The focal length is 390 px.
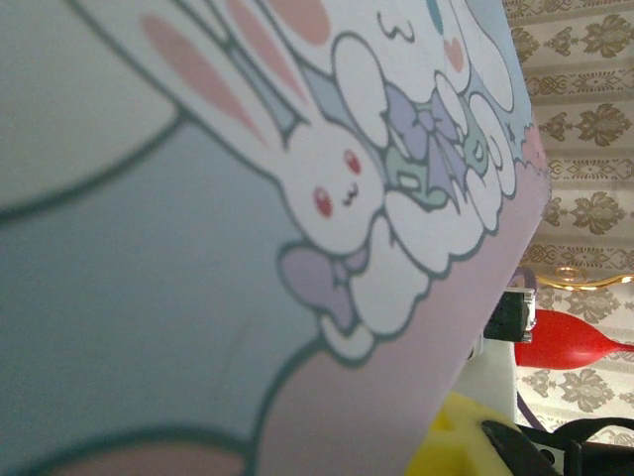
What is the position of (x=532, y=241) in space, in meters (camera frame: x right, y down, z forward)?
(0.356, 0.005, 0.643)

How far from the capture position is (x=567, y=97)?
630 mm

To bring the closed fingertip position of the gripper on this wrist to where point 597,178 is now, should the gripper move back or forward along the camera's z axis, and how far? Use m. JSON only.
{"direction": "forward", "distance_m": 0.516}

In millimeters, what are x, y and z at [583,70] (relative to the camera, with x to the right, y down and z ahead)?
(430, -273, 622)

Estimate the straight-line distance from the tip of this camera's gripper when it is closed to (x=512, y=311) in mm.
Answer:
121

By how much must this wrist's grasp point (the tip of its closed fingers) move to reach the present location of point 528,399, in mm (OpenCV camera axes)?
(344, 233, 542)

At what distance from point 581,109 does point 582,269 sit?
0.850 feet

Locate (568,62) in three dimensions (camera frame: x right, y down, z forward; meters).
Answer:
(0.410, -0.290, 0.631)

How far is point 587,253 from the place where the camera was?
61.1 cm

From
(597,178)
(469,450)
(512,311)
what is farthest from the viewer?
(597,178)

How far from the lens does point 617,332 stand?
1.913 feet

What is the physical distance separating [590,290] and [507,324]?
1.771ft

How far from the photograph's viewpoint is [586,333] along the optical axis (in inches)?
19.48

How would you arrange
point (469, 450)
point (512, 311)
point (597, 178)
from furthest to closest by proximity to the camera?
point (597, 178)
point (512, 311)
point (469, 450)

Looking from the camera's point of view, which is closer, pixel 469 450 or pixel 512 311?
pixel 469 450

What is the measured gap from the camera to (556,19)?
64.0 cm

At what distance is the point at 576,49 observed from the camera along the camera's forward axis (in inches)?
24.72

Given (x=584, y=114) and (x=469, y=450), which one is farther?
(x=584, y=114)

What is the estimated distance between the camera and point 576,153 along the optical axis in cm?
62.2

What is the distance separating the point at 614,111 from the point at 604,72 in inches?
2.58

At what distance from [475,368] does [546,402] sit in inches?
22.82

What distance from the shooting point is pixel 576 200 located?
620 millimetres

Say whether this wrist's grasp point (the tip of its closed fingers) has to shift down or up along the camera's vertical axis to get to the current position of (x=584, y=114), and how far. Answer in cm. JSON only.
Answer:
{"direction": "up", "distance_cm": 23.6}

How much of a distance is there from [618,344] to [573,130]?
1.118ft

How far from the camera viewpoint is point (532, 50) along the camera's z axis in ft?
2.140

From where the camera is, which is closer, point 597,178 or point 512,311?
point 512,311
